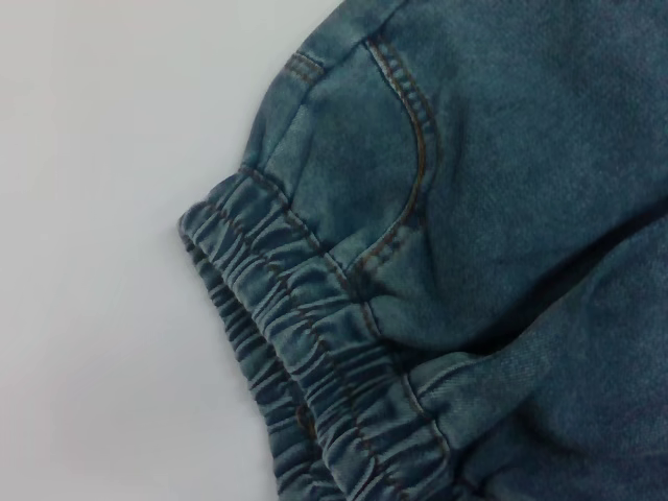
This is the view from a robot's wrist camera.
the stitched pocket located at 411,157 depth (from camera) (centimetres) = 26.6
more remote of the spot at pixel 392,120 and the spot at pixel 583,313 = spot at pixel 392,120
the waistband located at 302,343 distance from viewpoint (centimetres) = 24.5
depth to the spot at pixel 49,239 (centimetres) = 29.2
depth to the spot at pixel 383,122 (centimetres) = 27.1
